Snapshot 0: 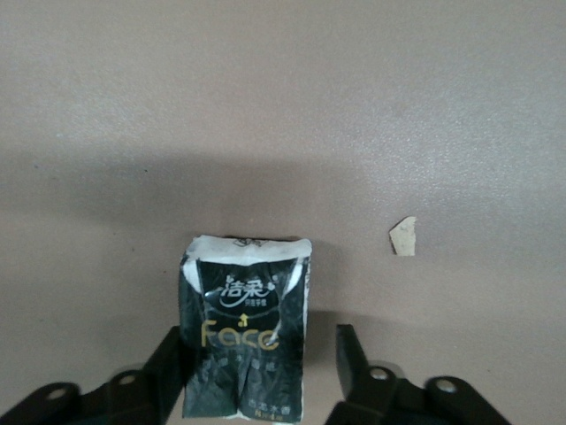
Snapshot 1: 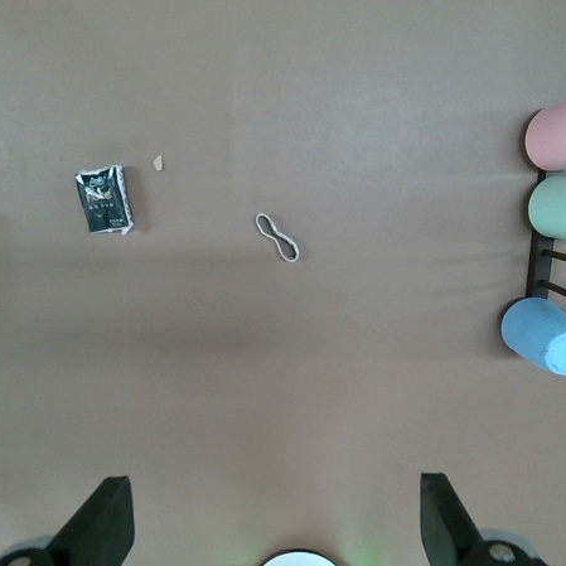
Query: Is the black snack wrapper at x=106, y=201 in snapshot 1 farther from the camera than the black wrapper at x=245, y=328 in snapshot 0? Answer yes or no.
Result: yes
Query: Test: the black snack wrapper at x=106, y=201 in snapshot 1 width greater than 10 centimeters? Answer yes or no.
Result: no
